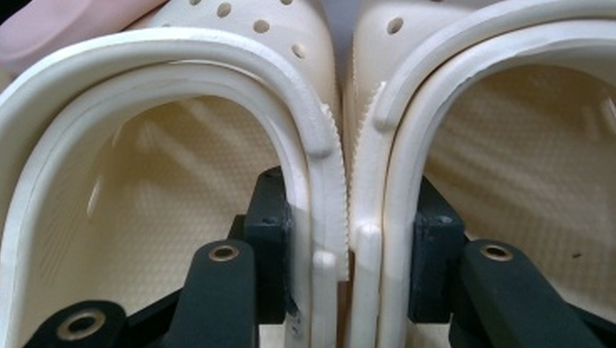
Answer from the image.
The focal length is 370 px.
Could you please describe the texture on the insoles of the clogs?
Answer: The insoles have a fine, repeating pattern of small raised bumps.
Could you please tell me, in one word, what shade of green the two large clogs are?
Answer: Cream
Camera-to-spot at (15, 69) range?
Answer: 31.8 cm.
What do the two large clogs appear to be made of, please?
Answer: Molded foam or rubber
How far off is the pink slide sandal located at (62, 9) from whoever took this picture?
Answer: 32.3 cm.
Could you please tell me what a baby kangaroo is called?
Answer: A baby kangaroo is called a joey.
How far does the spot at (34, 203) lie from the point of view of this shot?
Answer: 10.8 cm.
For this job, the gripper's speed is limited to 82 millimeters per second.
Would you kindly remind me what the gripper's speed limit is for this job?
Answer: The gripper's speed limit is 82 millimeters per second.
